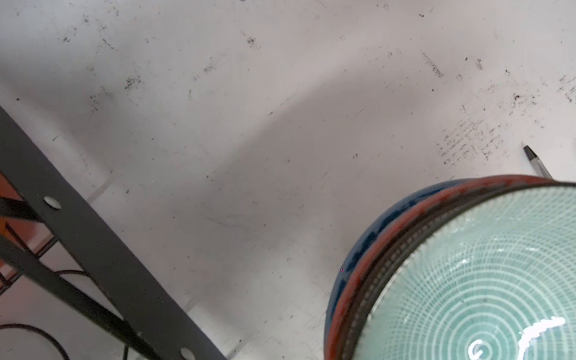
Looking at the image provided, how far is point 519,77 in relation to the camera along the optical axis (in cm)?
22.8

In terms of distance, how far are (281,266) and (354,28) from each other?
6.42 inches

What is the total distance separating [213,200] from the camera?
9.33 inches

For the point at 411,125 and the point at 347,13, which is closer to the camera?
the point at 411,125

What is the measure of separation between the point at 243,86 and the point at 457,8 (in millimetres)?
164

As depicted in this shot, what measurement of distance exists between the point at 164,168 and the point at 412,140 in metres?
0.164

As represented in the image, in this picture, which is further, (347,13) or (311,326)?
(347,13)

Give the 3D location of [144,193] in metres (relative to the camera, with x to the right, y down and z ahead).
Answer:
(-0.089, 0.008, 0.244)

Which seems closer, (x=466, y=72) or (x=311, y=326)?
(x=311, y=326)

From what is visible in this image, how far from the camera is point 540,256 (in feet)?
0.358

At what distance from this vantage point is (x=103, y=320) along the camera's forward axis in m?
0.154

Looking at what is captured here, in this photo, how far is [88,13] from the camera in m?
0.278

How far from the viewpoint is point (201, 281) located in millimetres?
227

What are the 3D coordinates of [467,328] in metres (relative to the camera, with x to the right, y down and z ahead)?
(0.069, 0.053, 0.125)

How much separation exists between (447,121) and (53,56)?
273mm

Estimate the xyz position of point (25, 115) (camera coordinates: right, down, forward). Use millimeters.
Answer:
(-169, -40, 266)

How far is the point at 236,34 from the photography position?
0.261m

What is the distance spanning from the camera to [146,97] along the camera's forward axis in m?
0.258

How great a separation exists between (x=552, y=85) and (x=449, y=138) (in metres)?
0.085

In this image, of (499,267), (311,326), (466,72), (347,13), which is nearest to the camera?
(499,267)

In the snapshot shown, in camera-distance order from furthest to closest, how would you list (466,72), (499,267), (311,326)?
(466,72)
(311,326)
(499,267)

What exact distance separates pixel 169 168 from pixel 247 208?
5.7 cm

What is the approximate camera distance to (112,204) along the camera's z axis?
0.245 m
